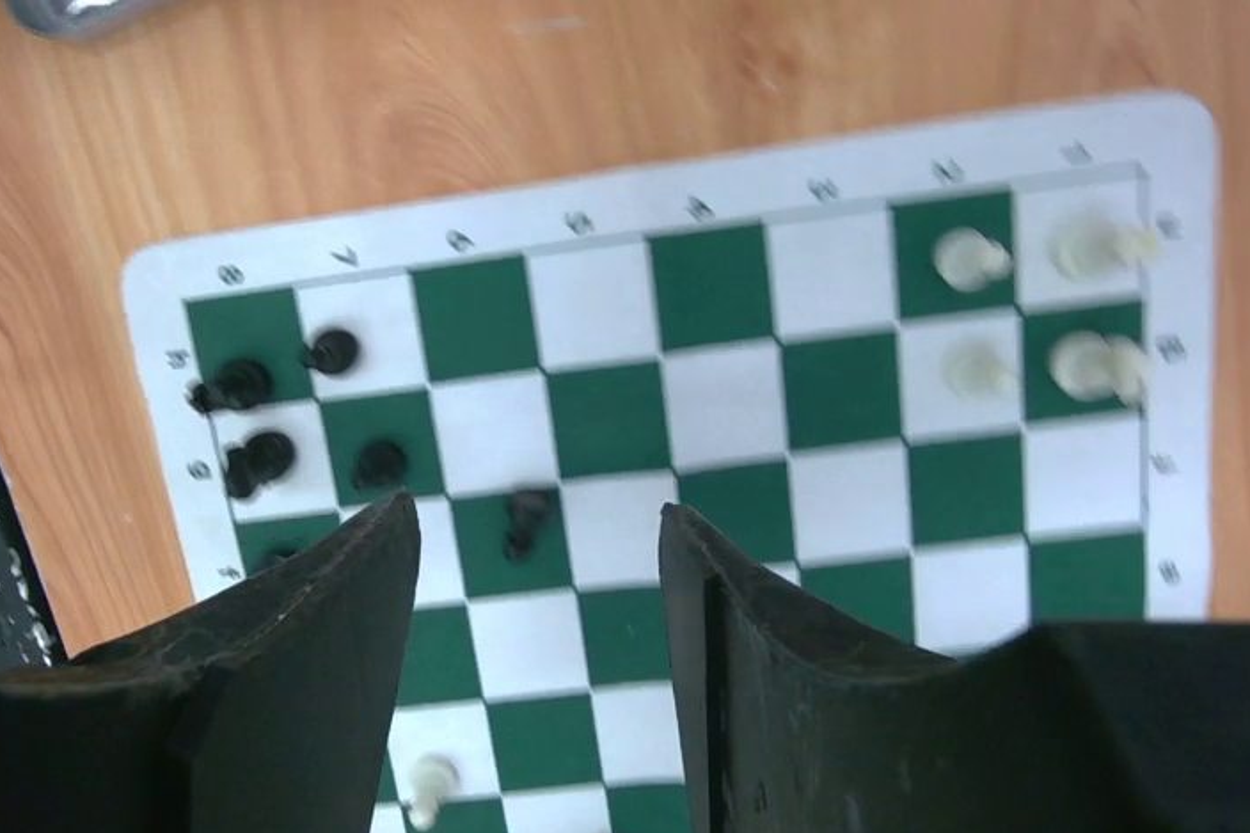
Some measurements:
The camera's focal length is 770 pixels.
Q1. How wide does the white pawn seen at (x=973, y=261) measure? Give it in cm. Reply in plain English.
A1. To grasp the white pawn seen at (x=973, y=261), the gripper must open about 2.0 cm.

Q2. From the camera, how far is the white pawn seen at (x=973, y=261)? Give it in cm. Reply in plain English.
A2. From the viewpoint of this photo, the white pawn seen at (x=973, y=261) is 22.5 cm away.

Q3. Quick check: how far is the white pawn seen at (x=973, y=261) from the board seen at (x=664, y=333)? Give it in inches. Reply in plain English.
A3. Going straight from the white pawn seen at (x=973, y=261) to the board seen at (x=664, y=333) covers 3.7 in.

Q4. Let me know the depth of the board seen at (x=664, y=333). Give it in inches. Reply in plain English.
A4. Seen from the camera, the board seen at (x=664, y=333) lies at a depth of 9.4 in.

